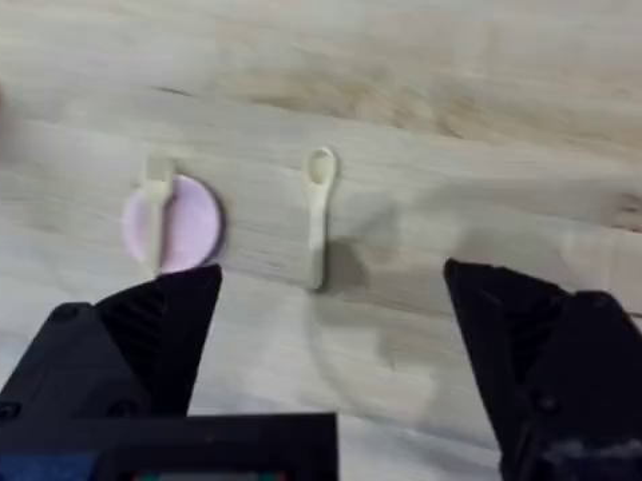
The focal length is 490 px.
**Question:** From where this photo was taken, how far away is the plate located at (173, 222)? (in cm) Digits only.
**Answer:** 39.7

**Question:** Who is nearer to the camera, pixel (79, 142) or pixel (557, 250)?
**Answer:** pixel (557, 250)

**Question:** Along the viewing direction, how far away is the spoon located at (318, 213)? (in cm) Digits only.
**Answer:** 37.8

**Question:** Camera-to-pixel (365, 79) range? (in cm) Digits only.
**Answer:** 37.5

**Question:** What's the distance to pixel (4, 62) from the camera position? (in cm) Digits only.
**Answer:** 42.8

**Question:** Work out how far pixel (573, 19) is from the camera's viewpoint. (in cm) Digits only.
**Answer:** 35.0

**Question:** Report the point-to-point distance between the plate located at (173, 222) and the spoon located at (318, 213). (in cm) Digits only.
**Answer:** 12.0

